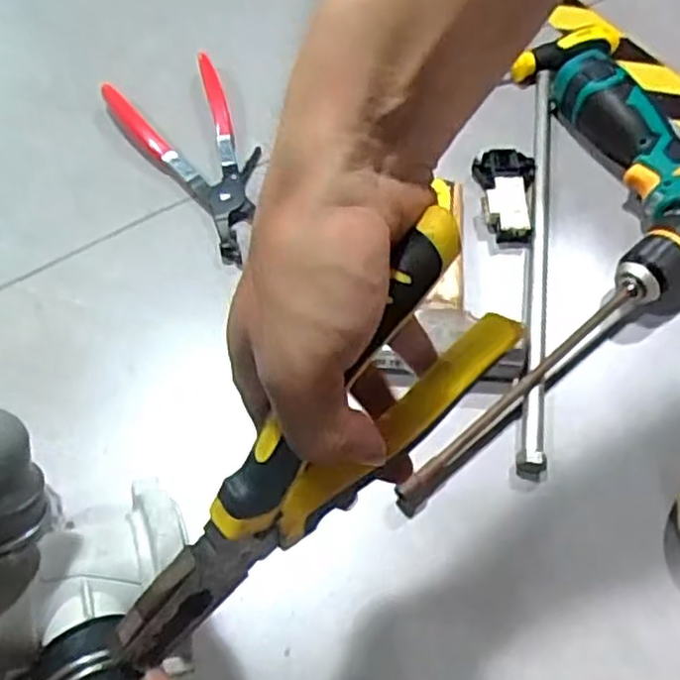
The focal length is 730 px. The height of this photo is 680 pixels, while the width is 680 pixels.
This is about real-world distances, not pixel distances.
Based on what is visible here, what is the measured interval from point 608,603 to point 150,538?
28.3cm

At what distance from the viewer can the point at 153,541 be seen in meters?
0.306

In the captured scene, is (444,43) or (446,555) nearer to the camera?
(444,43)

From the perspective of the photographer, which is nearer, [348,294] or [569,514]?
[348,294]

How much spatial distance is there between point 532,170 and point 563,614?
1.113ft

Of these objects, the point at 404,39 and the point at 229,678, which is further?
the point at 229,678

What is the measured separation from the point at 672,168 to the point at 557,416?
216mm

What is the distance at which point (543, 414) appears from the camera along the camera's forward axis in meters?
0.484

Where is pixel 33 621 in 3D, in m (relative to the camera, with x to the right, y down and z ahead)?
(-0.121, 0.111, 0.286)

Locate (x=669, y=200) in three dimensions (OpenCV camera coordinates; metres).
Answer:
(0.243, -0.103, 0.535)

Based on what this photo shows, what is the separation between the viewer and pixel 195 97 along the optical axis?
63.4 centimetres

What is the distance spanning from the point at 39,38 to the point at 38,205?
20.0 cm

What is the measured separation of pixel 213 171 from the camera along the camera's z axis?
0.589 metres

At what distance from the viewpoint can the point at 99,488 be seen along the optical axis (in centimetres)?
47.7

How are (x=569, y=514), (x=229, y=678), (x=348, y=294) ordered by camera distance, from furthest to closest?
(x=569, y=514) → (x=229, y=678) → (x=348, y=294)

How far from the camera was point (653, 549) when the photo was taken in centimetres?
44.9

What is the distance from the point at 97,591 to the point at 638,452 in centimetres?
35.1

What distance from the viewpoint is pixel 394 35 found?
20.1 cm

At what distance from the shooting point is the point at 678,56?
0.656 metres

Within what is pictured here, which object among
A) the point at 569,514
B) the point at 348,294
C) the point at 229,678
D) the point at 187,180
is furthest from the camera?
the point at 187,180

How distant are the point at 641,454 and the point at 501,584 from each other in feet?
0.431

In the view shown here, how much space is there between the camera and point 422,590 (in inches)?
17.15

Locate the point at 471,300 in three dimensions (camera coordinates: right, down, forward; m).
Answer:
(0.103, -0.031, 0.568)
